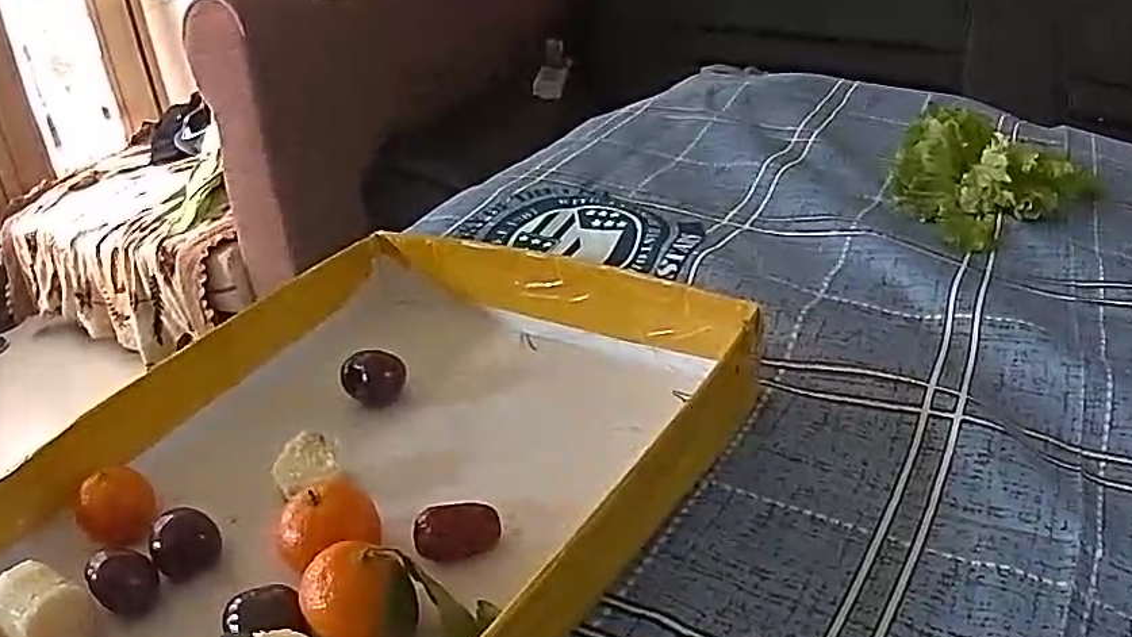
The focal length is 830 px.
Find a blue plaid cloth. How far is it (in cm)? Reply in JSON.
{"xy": [1050, 515], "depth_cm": 25.4}
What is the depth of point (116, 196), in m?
2.15
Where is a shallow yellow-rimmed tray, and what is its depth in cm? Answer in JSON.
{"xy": [568, 394], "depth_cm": 36.8}
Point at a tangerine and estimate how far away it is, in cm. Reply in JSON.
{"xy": [359, 595], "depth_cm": 25.1}
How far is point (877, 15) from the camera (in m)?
1.25
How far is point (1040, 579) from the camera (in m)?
0.23
